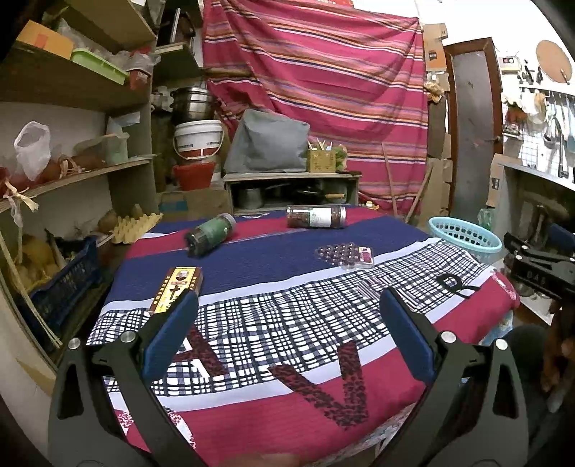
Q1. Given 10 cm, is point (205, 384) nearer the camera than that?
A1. No

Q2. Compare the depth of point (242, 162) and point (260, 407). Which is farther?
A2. point (242, 162)

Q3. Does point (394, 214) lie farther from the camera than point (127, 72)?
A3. Yes

